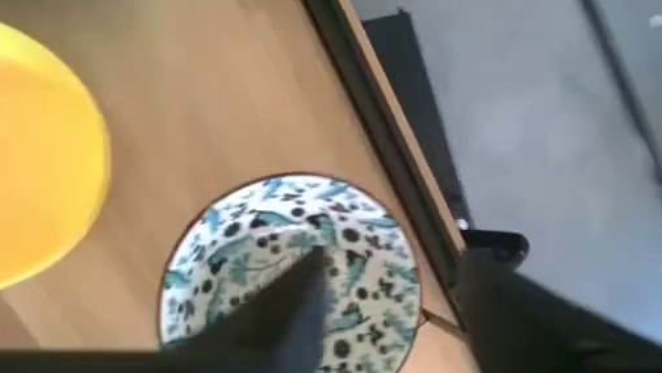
[request] How far would I have to move to get from the spot at 181,62 to the spot at 398,168 in a straight line in cm? Leave out the unit.
[reply] 17.6
[request] What's the distance to the spot at 192,279 from the camera position in cm? Leave out the unit.
[reply] 19.0
[request] From where this photo was taken, how far away is the spot at 382,241 in cm? Leave out the unit.
[reply] 21.0
